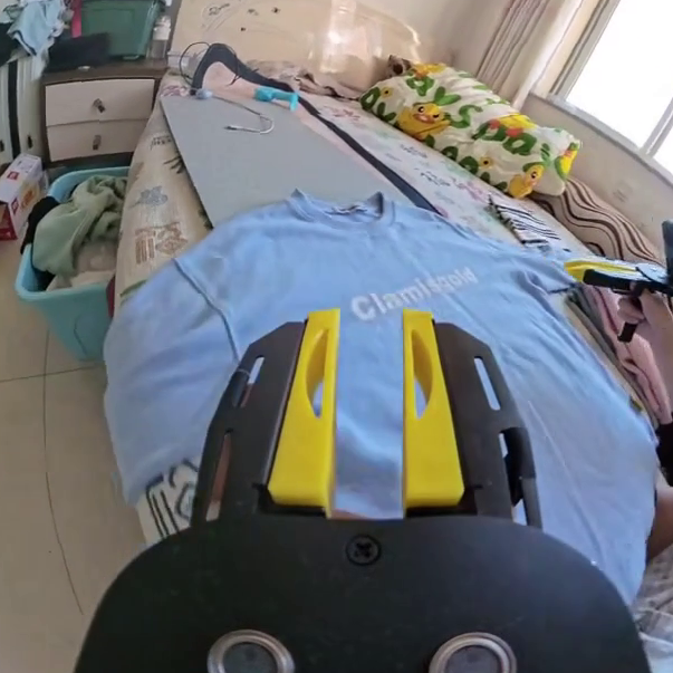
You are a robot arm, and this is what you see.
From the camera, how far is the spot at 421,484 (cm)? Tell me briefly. Looks like 6.5 cm.
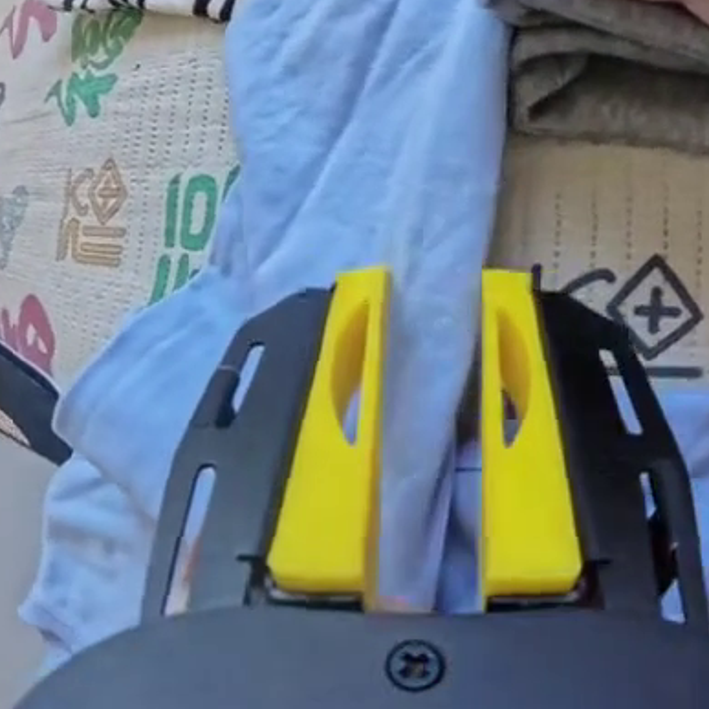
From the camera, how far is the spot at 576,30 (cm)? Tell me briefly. Looks like 15.2 cm.
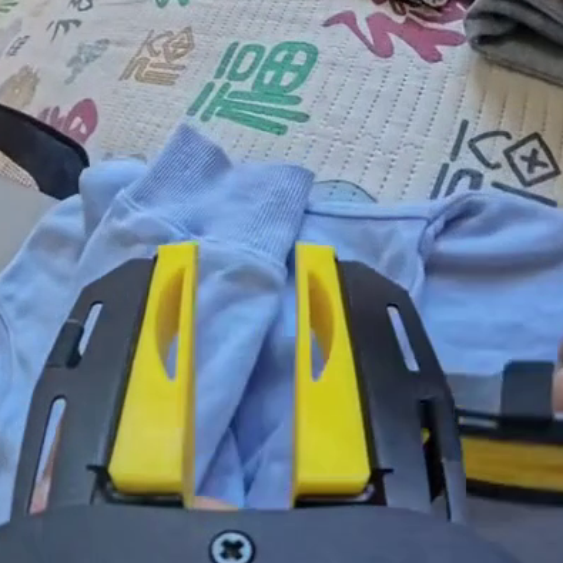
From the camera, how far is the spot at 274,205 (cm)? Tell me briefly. Looks like 23.5 cm.
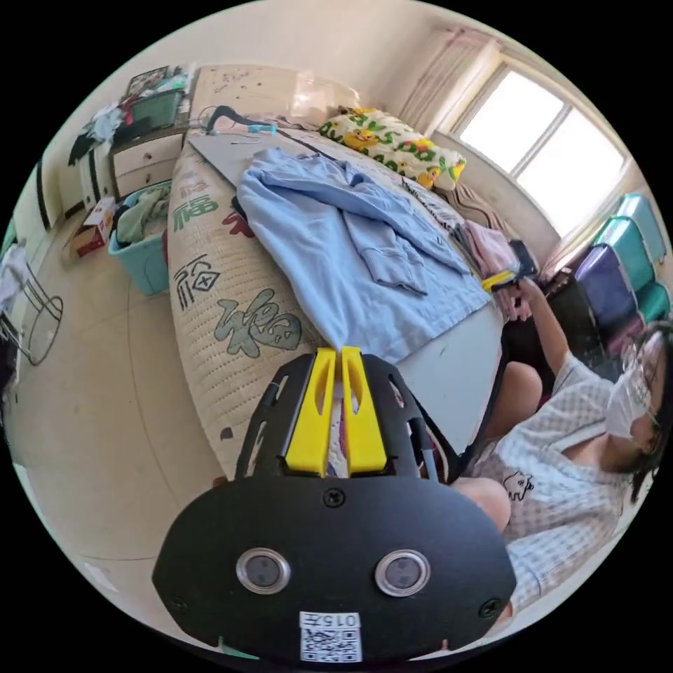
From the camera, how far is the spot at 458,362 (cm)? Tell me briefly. Looks like 28.1 cm.
